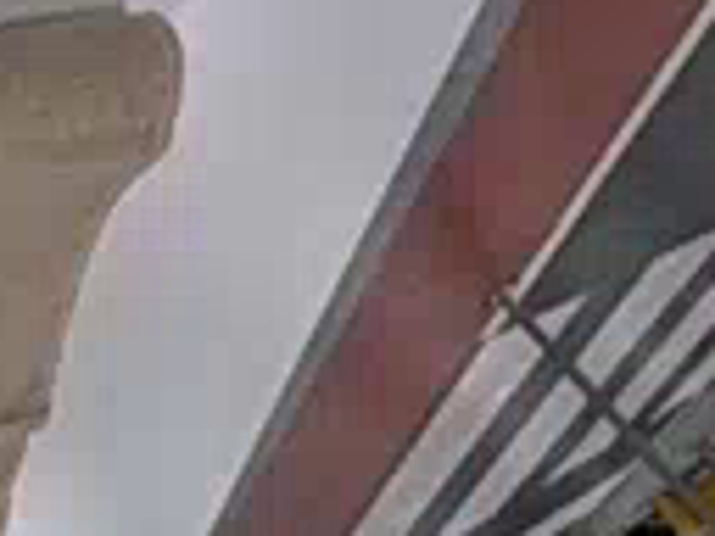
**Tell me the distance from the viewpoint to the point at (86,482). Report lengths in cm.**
Roughly 70.6 centimeters.

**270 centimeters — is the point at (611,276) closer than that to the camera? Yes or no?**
no

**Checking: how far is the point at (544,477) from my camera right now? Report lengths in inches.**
Roughly 260.5 inches.

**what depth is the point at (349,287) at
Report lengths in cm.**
Maybe 306.0 centimeters.

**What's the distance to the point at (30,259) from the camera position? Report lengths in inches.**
I'd estimate 17.6 inches.

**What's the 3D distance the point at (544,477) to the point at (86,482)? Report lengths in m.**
The distance is about 6.077 meters.

